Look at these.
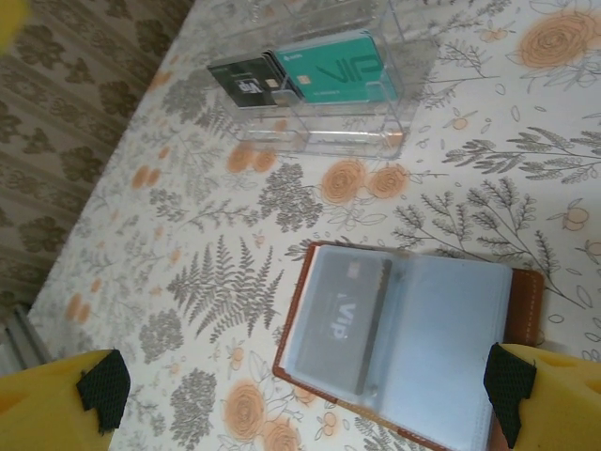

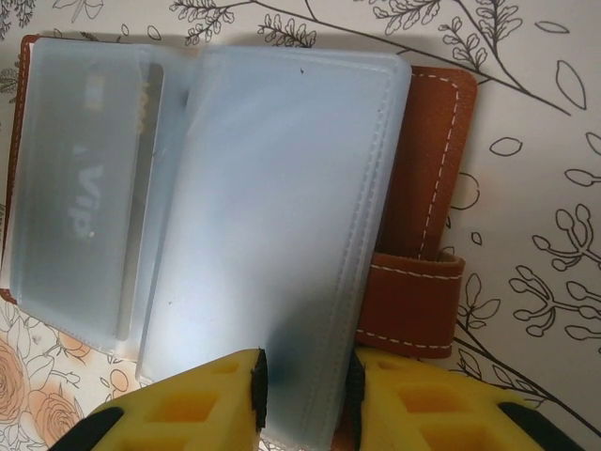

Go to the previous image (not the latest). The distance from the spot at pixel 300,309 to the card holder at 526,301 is 144mm.
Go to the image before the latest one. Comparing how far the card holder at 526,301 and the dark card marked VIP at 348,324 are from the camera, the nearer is the card holder.
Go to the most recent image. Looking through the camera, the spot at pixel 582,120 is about 77mm away.
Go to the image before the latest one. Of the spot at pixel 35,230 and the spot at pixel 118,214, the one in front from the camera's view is the spot at pixel 118,214.
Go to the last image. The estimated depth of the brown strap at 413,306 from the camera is 79mm.
